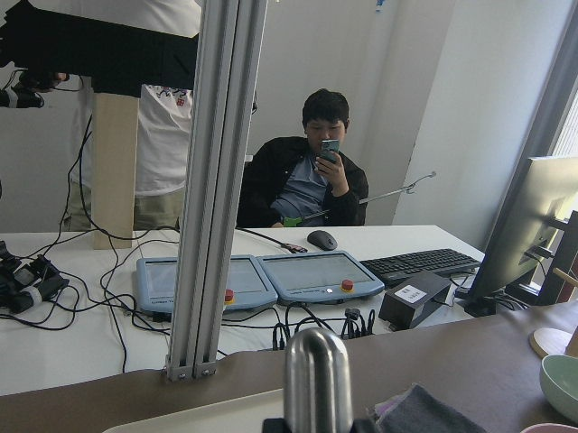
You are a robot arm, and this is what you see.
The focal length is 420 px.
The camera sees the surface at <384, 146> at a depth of 2.447 m.
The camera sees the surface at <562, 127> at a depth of 2.608 m.
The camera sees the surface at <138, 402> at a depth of 0.532 m.
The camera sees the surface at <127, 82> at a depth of 0.961 m.
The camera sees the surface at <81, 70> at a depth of 0.913 m.
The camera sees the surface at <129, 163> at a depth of 1.035 m.
